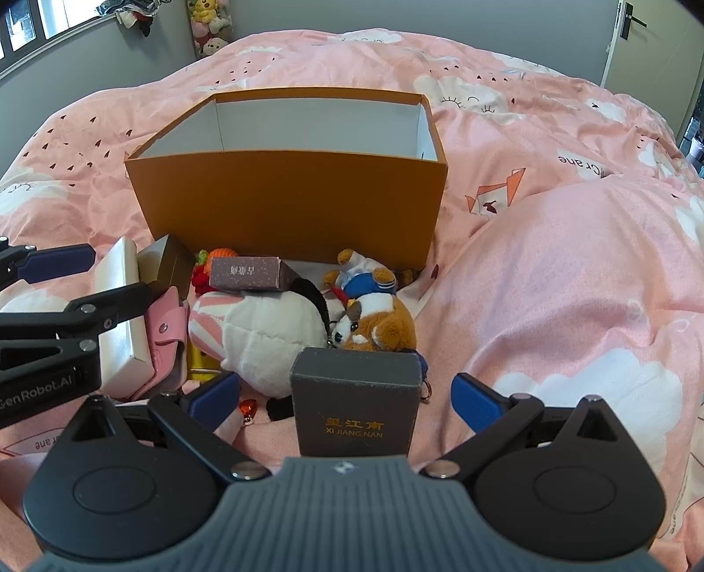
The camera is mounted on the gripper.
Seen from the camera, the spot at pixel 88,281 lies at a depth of 27.3 cm.
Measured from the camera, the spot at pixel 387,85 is 47.5 cm away.
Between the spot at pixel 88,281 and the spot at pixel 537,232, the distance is 43.4 cm.
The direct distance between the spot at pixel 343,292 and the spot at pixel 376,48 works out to 57.7 cm.
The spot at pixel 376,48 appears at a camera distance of 53.9 cm.
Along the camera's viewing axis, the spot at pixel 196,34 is 142.2 cm out.
